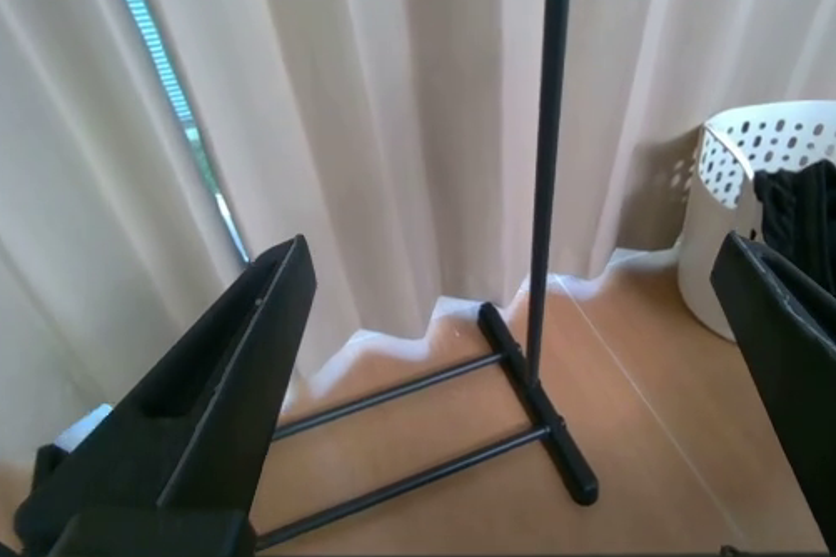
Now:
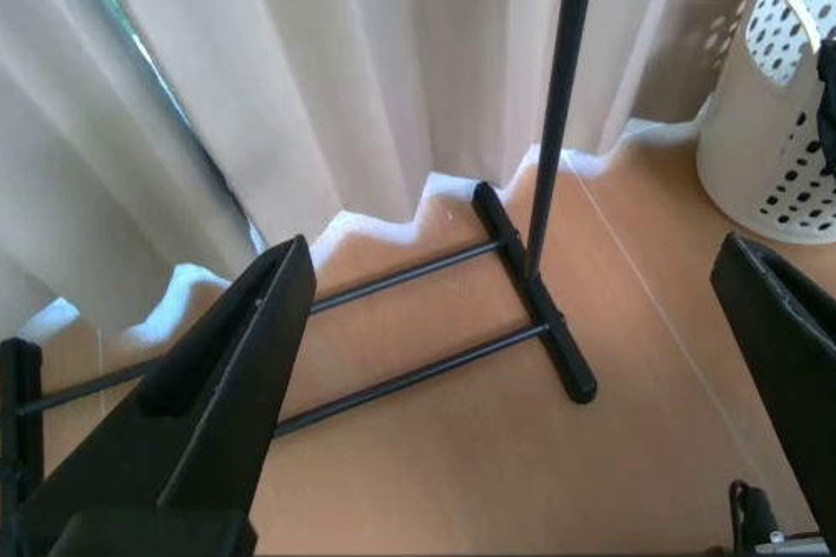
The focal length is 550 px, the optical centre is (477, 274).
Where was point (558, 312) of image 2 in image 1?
[558, 416]
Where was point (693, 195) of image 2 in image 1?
[677, 312]
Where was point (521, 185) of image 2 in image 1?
[521, 306]
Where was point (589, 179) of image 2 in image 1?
[583, 300]
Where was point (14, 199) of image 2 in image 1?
[89, 306]
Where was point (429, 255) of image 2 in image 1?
[438, 368]
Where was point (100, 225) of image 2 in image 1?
[151, 335]
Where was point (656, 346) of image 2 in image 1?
[653, 447]
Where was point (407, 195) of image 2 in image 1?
[419, 311]
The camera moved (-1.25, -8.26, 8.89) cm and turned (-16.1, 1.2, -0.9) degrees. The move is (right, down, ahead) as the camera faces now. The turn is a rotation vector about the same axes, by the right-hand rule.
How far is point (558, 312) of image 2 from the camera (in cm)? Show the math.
In image 1: (558, 416)
Lens distortion: small
Without the rotation = (558, 416) rotated by (16.1, -1.2, 0.9) degrees = (543, 259)
Parallax in y = 259 - 312 = -53 px
Pixels from centre = 259 - 274 = -15 px
Depth = (focal length * move down - pixels from centre * move ahead) / parallax = (550 * (-8.26) - (-15) * 8.89) / (-53) = (-4543 - (-133.35)) / (-53) = -4409.65 / (-53) = 83.2 cm
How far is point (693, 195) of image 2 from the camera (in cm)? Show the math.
In image 1: (677, 312)
Lens distortion: small
Without the rotation = (677, 312) rotated by (16.1, -1.2, 0.9) degrees = (668, 159)
Parallax in y = 159 - 195 = -36 px
Pixels from centre = 159 - 274 = -115 px
Depth = (focal length * move down - pixels from centre * move ahead) / parallax = (550 * (-8.26) - (-115) * 8.89) / (-36) = (-4543 - (-1022.35)) / (-36) = -3520.65 / (-36) = 97.8 cm
